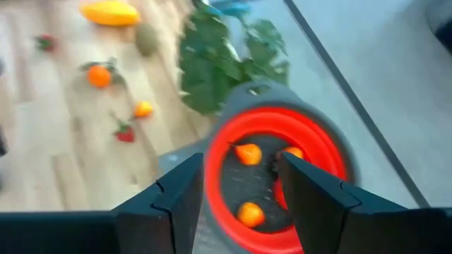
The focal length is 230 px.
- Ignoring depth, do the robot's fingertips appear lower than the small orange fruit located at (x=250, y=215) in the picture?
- nope
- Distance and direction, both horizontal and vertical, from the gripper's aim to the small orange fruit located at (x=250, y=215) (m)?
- right by 0.022 m, down by 0.158 m
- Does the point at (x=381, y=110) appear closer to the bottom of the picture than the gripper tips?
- nope
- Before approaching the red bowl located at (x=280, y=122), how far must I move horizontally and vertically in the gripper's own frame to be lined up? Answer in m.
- right by 0.067 m, down by 0.054 m
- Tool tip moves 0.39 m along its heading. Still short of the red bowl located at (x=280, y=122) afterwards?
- nope
